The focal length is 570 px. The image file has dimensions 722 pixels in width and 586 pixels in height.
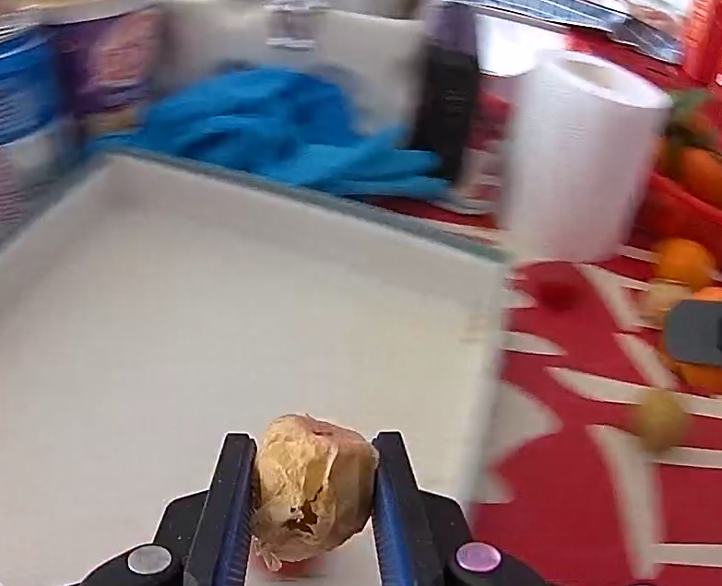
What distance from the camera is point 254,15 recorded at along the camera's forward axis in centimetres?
28.5

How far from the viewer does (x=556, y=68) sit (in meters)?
0.261

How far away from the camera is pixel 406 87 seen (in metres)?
0.304

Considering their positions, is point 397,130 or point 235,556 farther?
point 397,130

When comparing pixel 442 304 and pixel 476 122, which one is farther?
pixel 476 122

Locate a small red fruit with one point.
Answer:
(292, 568)

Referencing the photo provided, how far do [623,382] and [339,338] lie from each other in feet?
0.439

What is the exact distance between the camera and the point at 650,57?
1.403m

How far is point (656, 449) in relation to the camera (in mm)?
211

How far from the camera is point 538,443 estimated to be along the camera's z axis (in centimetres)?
21.2

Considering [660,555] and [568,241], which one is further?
[568,241]

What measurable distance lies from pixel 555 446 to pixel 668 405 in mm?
52

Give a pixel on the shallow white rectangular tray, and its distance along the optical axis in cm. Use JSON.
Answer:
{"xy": [103, 326], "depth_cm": 22.4}

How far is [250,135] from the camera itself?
0.288 metres

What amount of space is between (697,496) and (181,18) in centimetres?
36.1

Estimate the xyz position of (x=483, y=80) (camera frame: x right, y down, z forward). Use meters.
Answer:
(0.070, -0.118, 0.296)

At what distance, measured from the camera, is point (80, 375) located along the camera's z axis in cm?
20.3

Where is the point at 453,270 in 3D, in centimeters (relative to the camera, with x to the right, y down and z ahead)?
(4.2, -1.0, 25.6)

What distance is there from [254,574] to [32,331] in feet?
0.470
